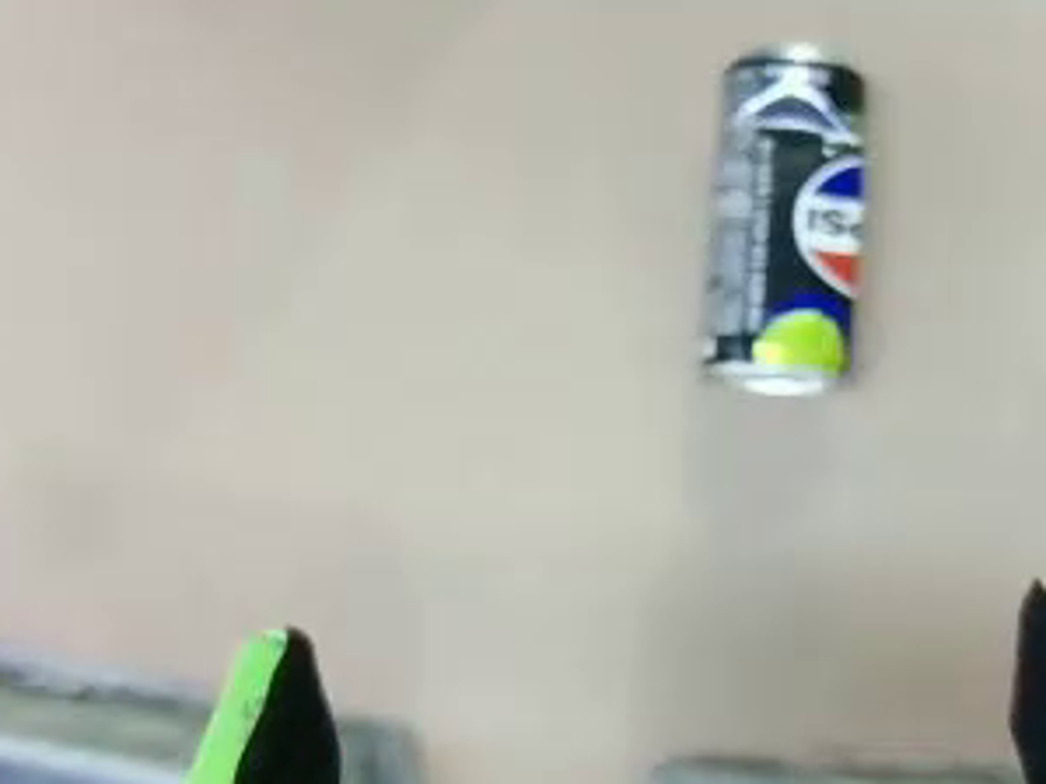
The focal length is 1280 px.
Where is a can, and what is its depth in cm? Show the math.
Location: (792, 110)
Opposite edges: (775, 394), (799, 48)
Span in pixels = √((799 − 775)² + (394 − 48)²) = 347 px
Actual span ≈ 11.7 cm
Distance = focal length × actual span / span in pixels = 1280 × 11.7 / 347 = 43.2 cm
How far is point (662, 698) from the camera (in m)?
0.45
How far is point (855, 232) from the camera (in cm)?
41.7
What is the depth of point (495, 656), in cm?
45.9
